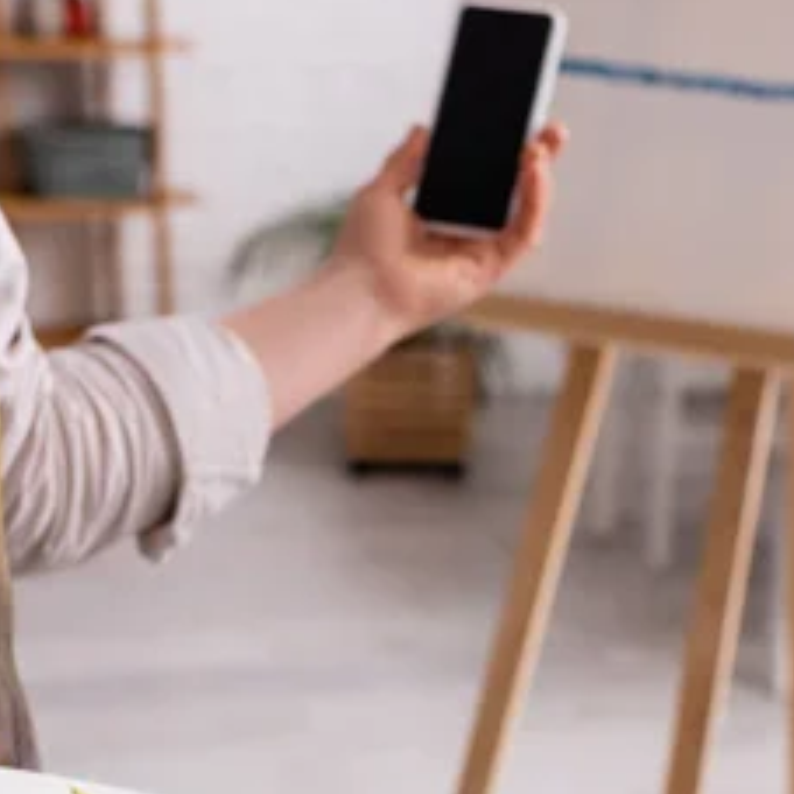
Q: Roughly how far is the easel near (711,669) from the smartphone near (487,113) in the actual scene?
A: The easel near (711,669) and the smartphone near (487,113) sit about 0.639 metres from each other.
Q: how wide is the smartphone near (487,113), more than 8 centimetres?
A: No.
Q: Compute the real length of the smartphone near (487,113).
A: Physically, the smartphone near (487,113) is about 0.154 metres in length.
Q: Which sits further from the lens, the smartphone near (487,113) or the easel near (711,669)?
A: Of the two, the easel near (711,669) and the smartphone near (487,113), the farther is the easel.
